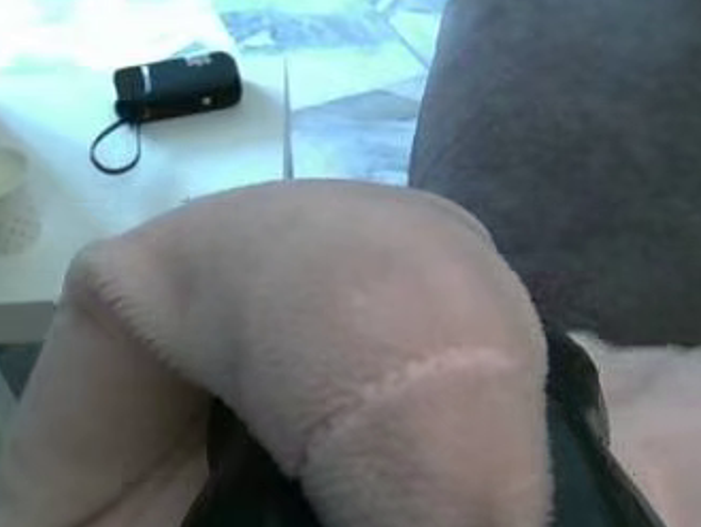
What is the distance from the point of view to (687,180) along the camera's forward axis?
1.265 feet

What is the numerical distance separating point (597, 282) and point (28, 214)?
1.693ft

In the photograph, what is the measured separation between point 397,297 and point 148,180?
73.9 centimetres

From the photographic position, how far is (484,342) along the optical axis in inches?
2.43

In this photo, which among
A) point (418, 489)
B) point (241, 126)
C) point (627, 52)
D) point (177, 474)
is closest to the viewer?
point (418, 489)

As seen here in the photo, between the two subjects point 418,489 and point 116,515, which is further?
point 116,515

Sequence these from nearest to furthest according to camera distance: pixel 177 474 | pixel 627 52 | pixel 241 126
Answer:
pixel 177 474 < pixel 627 52 < pixel 241 126

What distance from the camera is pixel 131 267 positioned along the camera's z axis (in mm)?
85

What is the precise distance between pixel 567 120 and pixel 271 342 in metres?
0.376

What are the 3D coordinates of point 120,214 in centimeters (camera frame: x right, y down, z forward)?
(-19.6, -4.2, 74.0)

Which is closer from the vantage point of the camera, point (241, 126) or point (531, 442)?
point (531, 442)

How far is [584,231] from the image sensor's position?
366mm

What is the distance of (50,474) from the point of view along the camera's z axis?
0.343ft

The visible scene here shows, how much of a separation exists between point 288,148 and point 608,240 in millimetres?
491

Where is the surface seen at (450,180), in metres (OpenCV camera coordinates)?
(0.048, -0.040, 0.421)

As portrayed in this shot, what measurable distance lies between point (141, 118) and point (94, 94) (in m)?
0.072

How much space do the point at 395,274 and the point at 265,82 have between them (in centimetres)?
84.8

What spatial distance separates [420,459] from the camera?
0.056 meters

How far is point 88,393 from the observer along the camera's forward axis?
96mm

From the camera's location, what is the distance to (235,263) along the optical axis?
0.072 meters

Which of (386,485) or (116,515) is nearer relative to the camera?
(386,485)

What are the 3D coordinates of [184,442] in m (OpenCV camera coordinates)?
(-0.019, 0.021, 0.099)

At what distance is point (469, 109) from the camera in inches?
17.93
